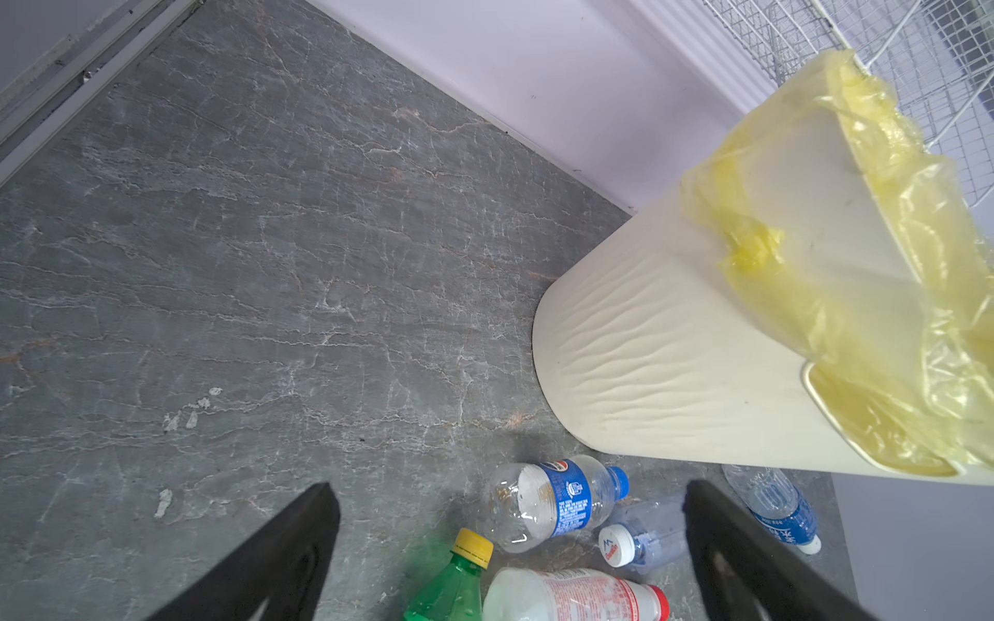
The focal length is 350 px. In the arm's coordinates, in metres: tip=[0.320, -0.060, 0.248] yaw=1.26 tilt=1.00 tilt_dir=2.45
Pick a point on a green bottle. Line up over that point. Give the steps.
Green bottle: pixel (447, 600)
Where the gripper would land: (354, 489)
Gap right in the picture ≈ 0.066 m
Gap up in the picture ≈ -0.067 m
Picture right, in the arm's axes = (cos(yaw), sin(yaw)) = (cos(1.26), sin(1.26)) = (0.306, 0.952)
Picture up, in the arm's axes = (-sin(yaw), cos(yaw)) = (-0.952, 0.306)
Move = gap right · picture right + gap up · picture up = 0.066 · (0.306, 0.952) + (-0.067) · (-0.952, 0.306) = (0.084, 0.042) m
Target = tip + move = (0.320, -0.060) + (0.084, 0.042) = (0.404, -0.018) m
Distance to move = √(0.084² + 0.042²) = 0.094 m
Lined up already (within 0.02 m)? 0.094 ≥ 0.02, so no
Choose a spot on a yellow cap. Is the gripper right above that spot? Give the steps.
Yellow cap: pixel (474, 546)
Where the gripper would land: (354, 489)
Gap right in the picture ≈ 0.087 m
Gap up in the picture ≈ -0.038 m
Picture right, in the arm's axes = (cos(yaw), sin(yaw)) = (cos(1.26), sin(1.26)) = (0.306, 0.952)
Picture up, in the arm's axes = (-sin(yaw), cos(yaw)) = (-0.952, 0.306)
Move = gap right · picture right + gap up · picture up = 0.087 · (0.306, 0.952) + (-0.038) · (-0.952, 0.306) = (0.063, 0.071) m
Target = tip + move = (0.320, -0.060) + (0.063, 0.071) = (0.383, 0.011) m
Distance to move = √(0.063² + 0.071²) = 0.095 m
Lined up (within 0.02 m)? 0.095 ≥ 0.02, so no
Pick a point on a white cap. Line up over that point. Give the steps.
White cap: pixel (616, 542)
Where the gripper would land: (354, 489)
Gap right in the picture ≈ 0.240 m
Gap up in the picture ≈ -0.047 m
Picture right, in the arm's axes = (cos(yaw), sin(yaw)) = (cos(1.26), sin(1.26)) = (0.306, 0.952)
Picture up, in the arm's axes = (-sin(yaw), cos(yaw)) = (-0.952, 0.306)
Move = gap right · picture right + gap up · picture up = 0.240 · (0.306, 0.952) + (-0.047) · (-0.952, 0.306) = (0.118, 0.214) m
Target = tip + move = (0.320, -0.060) + (0.118, 0.214) = (0.438, 0.154) m
Distance to move = √(0.118² + 0.214²) = 0.244 m
Lined up already (within 0.02 m)? 0.244 ≥ 0.02, so no
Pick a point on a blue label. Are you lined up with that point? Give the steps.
Blue label: pixel (571, 488)
Where the gripper would land: (354, 489)
Gap right in the picture ≈ 0.173 m
Gap up in the picture ≈ -0.001 m
Picture right, in the arm's axes = (cos(yaw), sin(yaw)) = (cos(1.26), sin(1.26)) = (0.306, 0.952)
Picture up, in the arm's axes = (-sin(yaw), cos(yaw)) = (-0.952, 0.306)
Move = gap right · picture right + gap up · picture up = 0.173 · (0.306, 0.952) + (-0.001) · (-0.952, 0.306) = (0.054, 0.164) m
Target = tip + move = (0.320, -0.060) + (0.054, 0.164) = (0.374, 0.104) m
Distance to move = √(0.054² + 0.164²) = 0.173 m
Lined up (within 0.02 m)? 0.173 ≥ 0.02, so no
